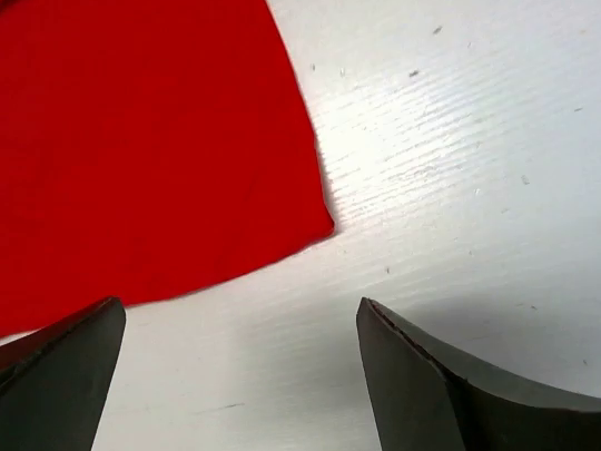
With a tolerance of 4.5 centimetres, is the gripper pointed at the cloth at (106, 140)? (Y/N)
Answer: N.
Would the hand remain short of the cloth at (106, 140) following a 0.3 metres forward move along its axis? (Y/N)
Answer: N.
